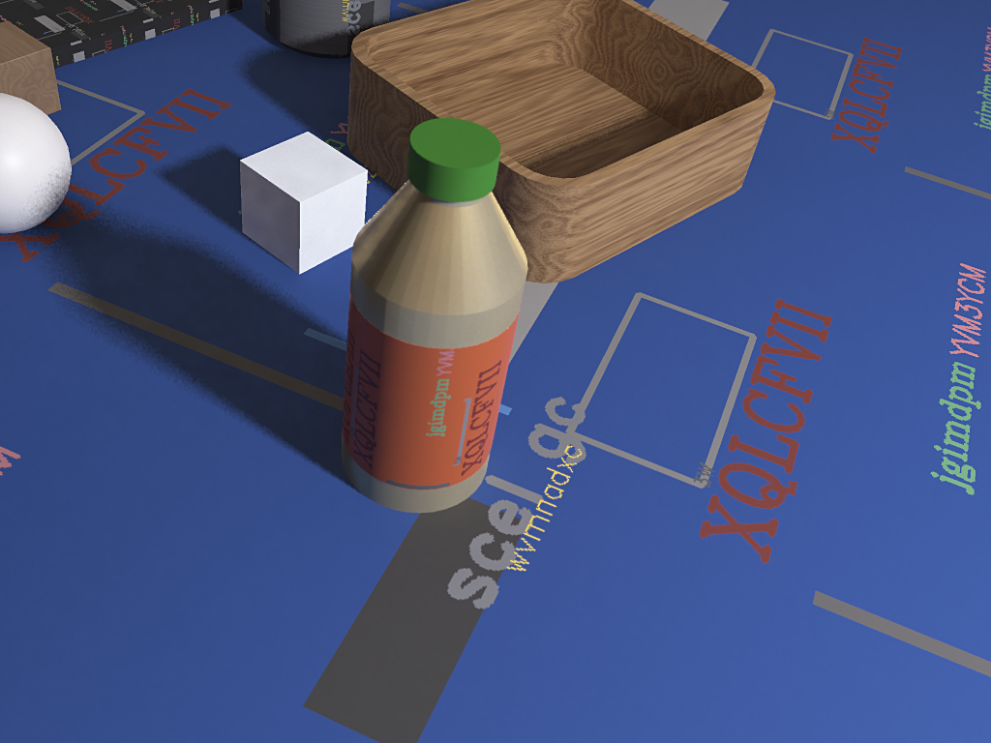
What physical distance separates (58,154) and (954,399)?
45.5 centimetres

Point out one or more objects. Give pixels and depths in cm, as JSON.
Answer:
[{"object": "bin", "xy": [566, 116], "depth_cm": 66.2}, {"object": "cube", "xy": [302, 200], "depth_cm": 49.1}]

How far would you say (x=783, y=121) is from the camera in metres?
0.704

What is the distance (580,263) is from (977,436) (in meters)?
0.214

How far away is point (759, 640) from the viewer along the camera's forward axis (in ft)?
1.322

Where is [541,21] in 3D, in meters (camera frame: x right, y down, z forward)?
(0.030, -0.230, 0.679)

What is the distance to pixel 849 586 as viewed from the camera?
1.404ft

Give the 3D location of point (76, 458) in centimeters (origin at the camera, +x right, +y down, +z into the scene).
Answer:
(-17.0, 3.5, 42.0)

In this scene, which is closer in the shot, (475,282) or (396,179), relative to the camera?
(475,282)

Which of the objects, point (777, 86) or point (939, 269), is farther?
point (777, 86)

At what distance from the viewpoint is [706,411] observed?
491 millimetres

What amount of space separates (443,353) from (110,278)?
22.0 centimetres

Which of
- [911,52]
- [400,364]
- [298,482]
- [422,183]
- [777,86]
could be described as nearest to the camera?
[422,183]

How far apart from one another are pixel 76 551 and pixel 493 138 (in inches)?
8.60

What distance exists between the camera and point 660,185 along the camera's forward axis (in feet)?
1.825

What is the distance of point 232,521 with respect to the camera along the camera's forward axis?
1.340 feet

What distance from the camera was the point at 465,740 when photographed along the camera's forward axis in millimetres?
357

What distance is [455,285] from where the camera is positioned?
34.7 centimetres
